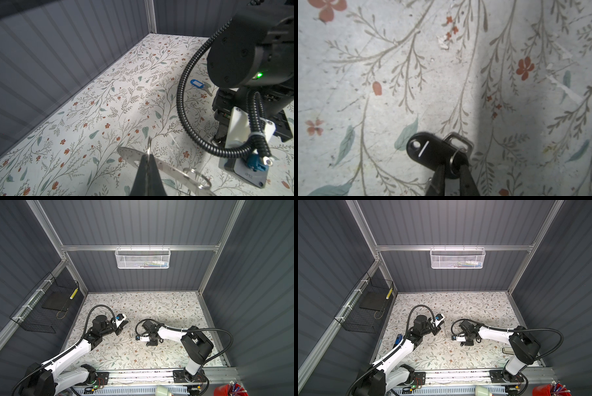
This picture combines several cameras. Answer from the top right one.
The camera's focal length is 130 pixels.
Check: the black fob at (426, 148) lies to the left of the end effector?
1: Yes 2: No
1: Yes
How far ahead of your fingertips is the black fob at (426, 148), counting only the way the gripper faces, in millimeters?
5 millimetres.
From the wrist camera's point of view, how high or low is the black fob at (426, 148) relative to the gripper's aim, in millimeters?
Up 17 millimetres.
